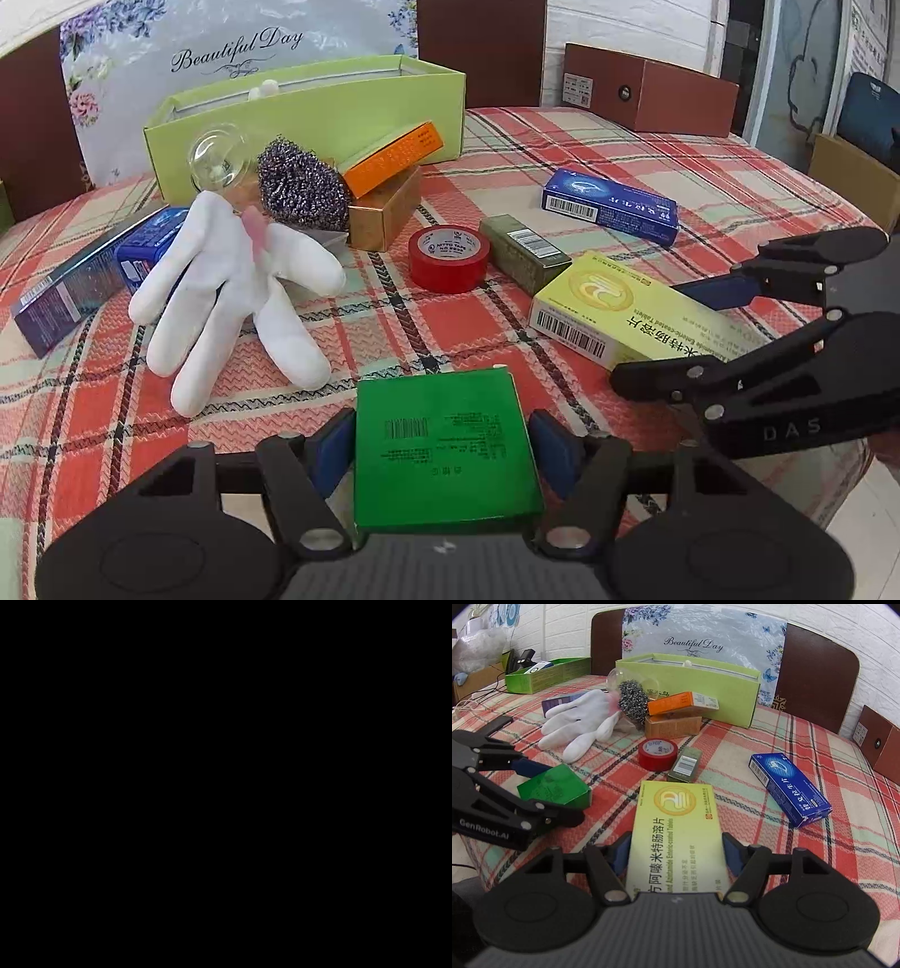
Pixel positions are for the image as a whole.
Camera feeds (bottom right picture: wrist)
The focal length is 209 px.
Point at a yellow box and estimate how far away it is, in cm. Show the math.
Pixel: (676, 828)
Endpoints: (631, 838), (721, 833)
Span in pixels = √((721 - 631)² + (838 - 833)²) = 90 px
Physical span ≈ 5.8 cm
Distance from the camera = focal length × physical span / span in pixels = 209 × 5.8 / 90 = 13.5 cm
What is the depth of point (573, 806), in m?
0.162
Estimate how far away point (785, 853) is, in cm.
15.6
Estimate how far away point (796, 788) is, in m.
0.199
